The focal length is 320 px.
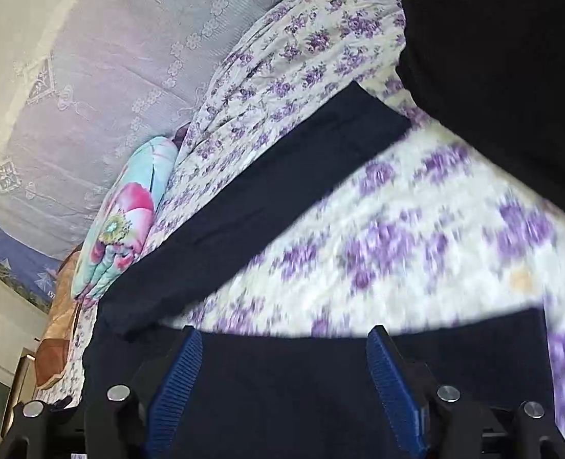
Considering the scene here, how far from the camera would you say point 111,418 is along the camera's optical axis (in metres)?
0.058

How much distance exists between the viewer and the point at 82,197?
103.6 centimetres

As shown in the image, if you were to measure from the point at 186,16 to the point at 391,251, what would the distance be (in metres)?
0.770

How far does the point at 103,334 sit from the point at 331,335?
484 millimetres

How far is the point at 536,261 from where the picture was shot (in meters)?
0.130

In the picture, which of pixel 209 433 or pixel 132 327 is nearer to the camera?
pixel 209 433

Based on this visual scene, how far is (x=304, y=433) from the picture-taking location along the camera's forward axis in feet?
0.559

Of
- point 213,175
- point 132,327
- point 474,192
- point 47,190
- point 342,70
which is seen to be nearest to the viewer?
point 474,192

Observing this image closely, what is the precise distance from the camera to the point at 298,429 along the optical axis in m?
0.175

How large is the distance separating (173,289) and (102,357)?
212 millimetres

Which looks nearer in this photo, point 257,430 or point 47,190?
point 257,430

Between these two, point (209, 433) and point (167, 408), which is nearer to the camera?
point (167, 408)

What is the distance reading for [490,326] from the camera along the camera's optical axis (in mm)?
133

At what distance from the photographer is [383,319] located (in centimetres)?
18.7

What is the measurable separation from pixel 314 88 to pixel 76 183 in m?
0.938

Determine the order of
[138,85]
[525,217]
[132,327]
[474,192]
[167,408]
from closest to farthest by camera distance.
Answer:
[167,408]
[525,217]
[474,192]
[132,327]
[138,85]

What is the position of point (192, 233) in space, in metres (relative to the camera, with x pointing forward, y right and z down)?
(0.486, -0.141, 0.006)

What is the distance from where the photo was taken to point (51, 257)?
1214 millimetres

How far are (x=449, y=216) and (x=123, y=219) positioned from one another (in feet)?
2.250

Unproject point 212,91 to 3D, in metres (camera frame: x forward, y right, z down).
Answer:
(0.751, -0.180, -0.358)

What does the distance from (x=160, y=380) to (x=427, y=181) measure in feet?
0.742

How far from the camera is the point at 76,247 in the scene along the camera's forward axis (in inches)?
43.83

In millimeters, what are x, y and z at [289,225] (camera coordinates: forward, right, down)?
(333, 8, -4)
